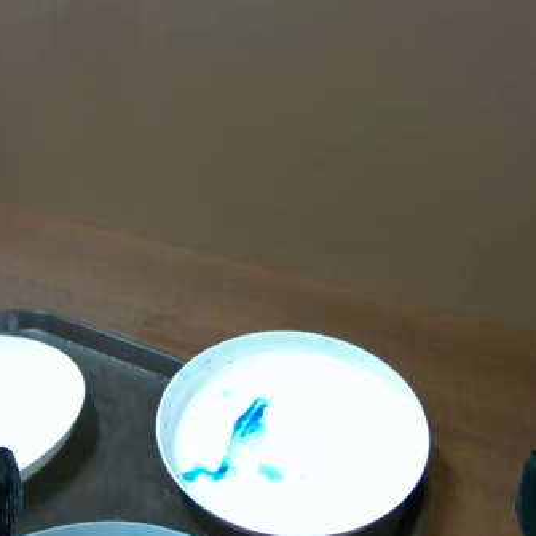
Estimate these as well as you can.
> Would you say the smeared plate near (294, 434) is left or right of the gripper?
right
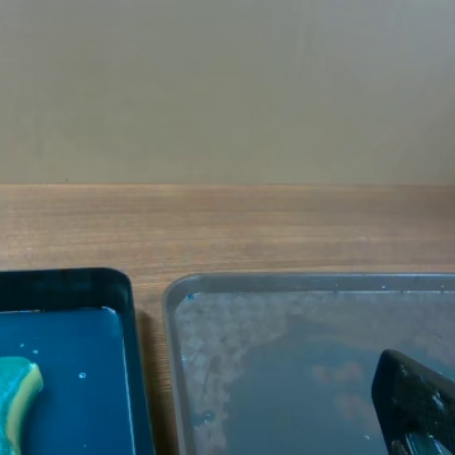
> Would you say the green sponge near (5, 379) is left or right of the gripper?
left
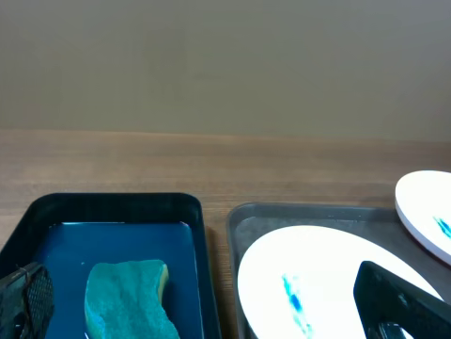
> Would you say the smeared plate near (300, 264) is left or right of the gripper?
right
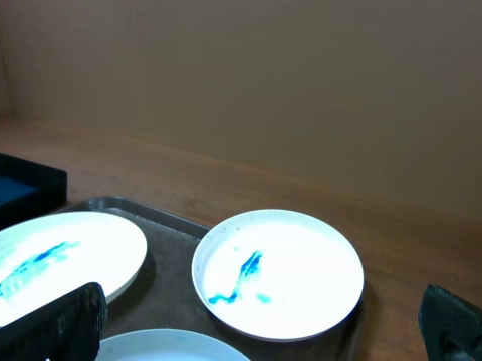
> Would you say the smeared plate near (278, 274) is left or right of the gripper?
right
